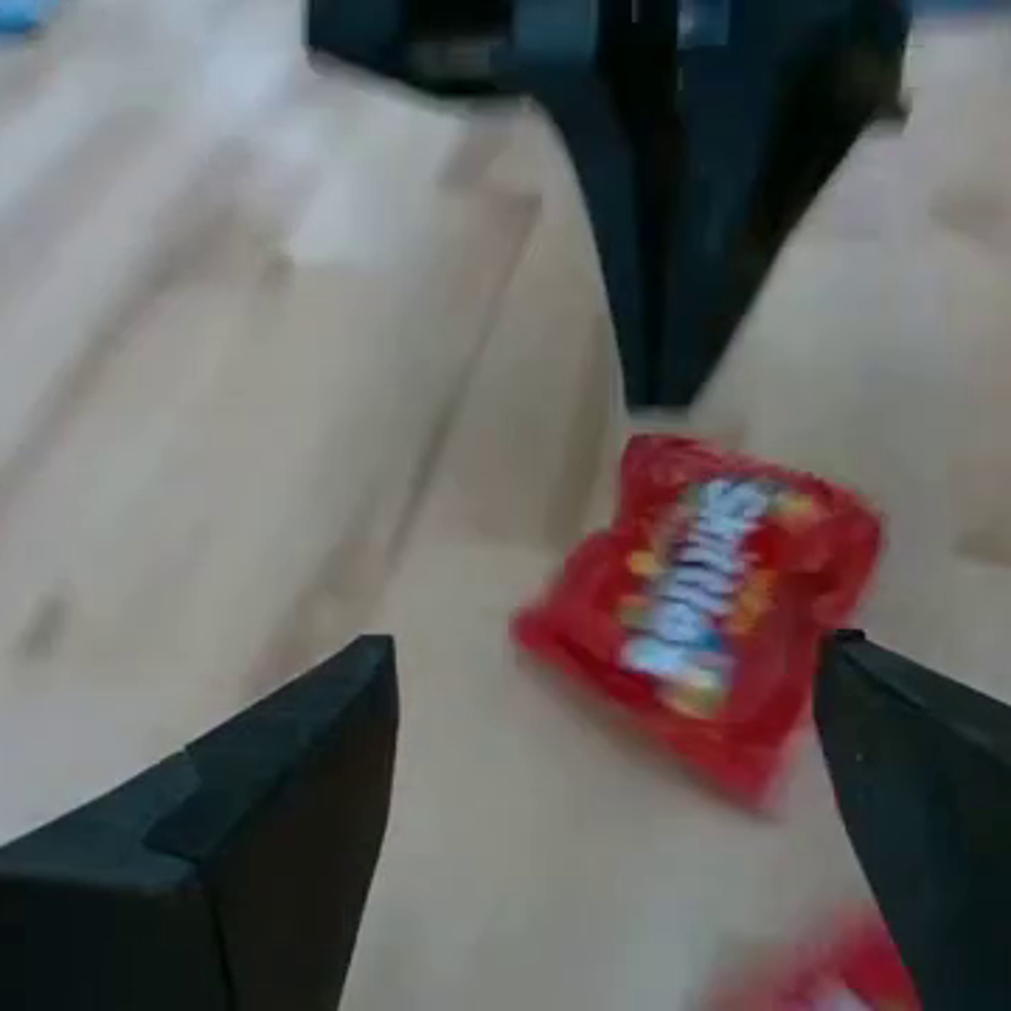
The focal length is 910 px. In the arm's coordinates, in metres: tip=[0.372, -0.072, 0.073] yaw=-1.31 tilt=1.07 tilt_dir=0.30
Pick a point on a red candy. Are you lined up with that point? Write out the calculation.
Red candy: pixel (697, 599)
Going straight down, the gripper lands at: (616, 895)
Offset right in the image ~ 0.020 m
Offset up in the image ~ 0.047 m
Image right, in the arm's axes = (cos(yaw), sin(yaw)) = (cos(-1.31), sin(-1.31)) = (0.258, -0.966)
Image up, in the arm's axes = (-sin(yaw), cos(yaw)) = (0.966, 0.258)
Move = offset right * image right + offset up * image up = 0.020 * (0.258, -0.966) + 0.047 * (0.966, 0.258) = (0.051, -0.007) m
New position = tip + move = (0.372, -0.072) + (0.051, -0.007) = (0.423, -0.079) m
Distance to move = sqrt(0.051**2 + (-0.007)**2) = 0.051 m
Lined up (within 0.02 m)? 0.051 >= 0.02, so no
